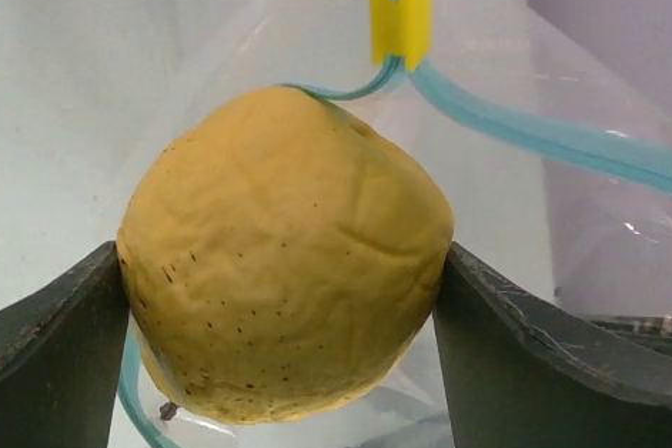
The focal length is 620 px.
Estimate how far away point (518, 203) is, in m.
0.619
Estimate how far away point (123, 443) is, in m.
0.348
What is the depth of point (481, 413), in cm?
11.5
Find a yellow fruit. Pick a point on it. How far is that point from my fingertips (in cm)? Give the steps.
Where the fingertips would meet: at (287, 263), depth ≈ 14.9 cm
Yellow fruit: at (287, 230), depth ≈ 11.2 cm
Forward = object depth - fingertip depth = 11.2 - 14.9 = -3.7 cm
Right of the fingertips ≈ 0.0 cm
Down from the fingertips ≈ -1.1 cm
Straight-line distance = sqrt(forward^2 + right^2 + down^2) = sqrt((-3.7)^2 + 0.0^2 + (-1.1)^2) = 3.9 cm
